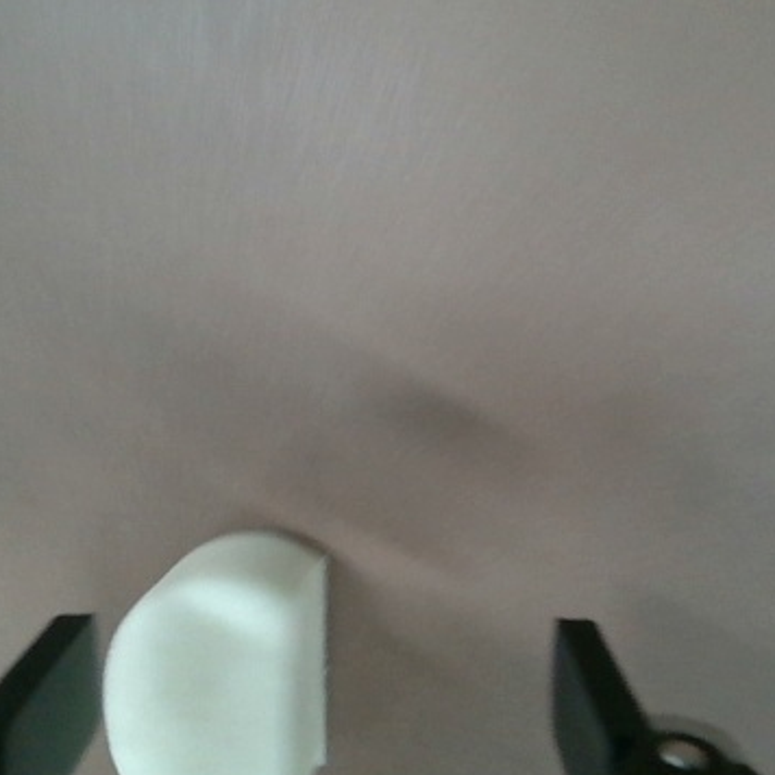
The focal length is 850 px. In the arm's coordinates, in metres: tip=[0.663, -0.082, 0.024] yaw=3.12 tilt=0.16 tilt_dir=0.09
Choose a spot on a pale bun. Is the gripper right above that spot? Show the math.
Pale bun: at (216, 697)
Going straight down, the gripper lands at: (348, 620)
Offset right in the image ≈ -0.021 m
Offset up in the image ≈ -0.004 m
Image right, in the arm's axes = (cos(yaw), sin(yaw)) = (cos(3.12), sin(3.12)) = (-1.000, 0.022)
Image up, in the arm's axes = (-sin(yaw), cos(yaw)) = (-0.022, -1.000)
Move = offset right · image right + offset up · image up = -0.021 · (-1.000, 0.022) + (-0.004) · (-0.022, -1.000) = (0.021, 0.004) m
New position = tip + move = (0.663, -0.082) + (0.021, 0.004) = (0.684, -0.078) m
Length of the move = √(0.021² + 0.004²) = 0.021 m
Lined up (within 0.02 m)? 0.021 ≥ 0.02, so no
